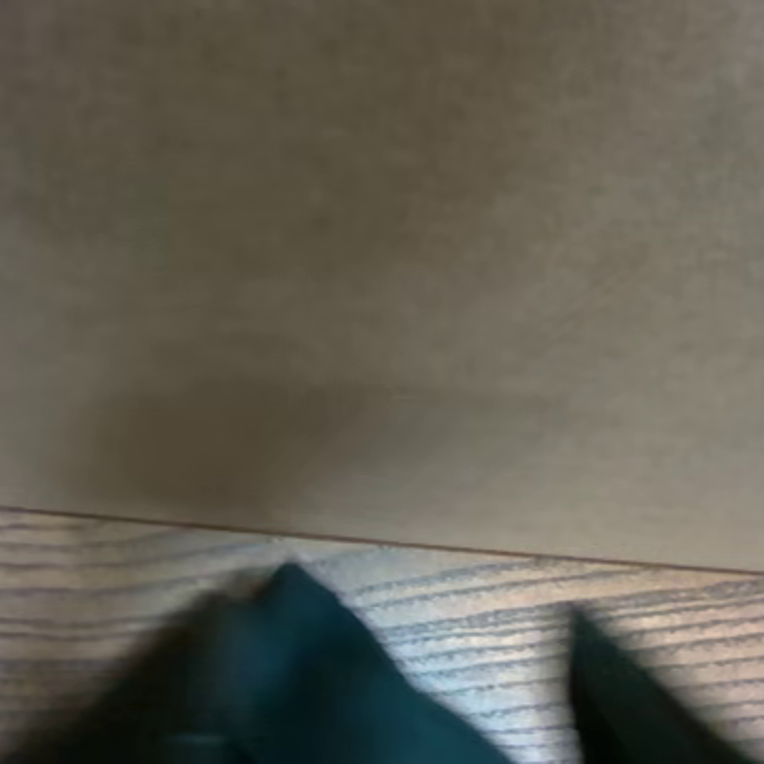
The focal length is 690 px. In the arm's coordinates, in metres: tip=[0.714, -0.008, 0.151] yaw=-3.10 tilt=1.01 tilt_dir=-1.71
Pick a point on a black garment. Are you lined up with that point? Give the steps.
Black garment: at (268, 686)
Spot straight below the gripper: (283, 702)
Gap right in the image: about -0.004 m
Gap up in the image: about 0.004 m
Image right, in the arm's axes = (cos(yaw), sin(yaw)) = (cos(-3.10), sin(-3.10)) = (-0.999, -0.042)
Image up, in the arm's axes = (-sin(yaw), cos(yaw)) = (0.042, -0.999)
Move = gap right * image right + gap up * image up = -0.004 * (-0.999, -0.042) + 0.004 * (0.042, -0.999) = (0.004, -0.004) m
New position = tip + move = (0.714, -0.008) + (0.004, -0.004) = (0.718, -0.012) m
Distance to move = sqrt(0.004^2 + (-0.004)^2) = 0.006 m
Lined up (within 0.02 m)? 0.006 < 0.02, so yes
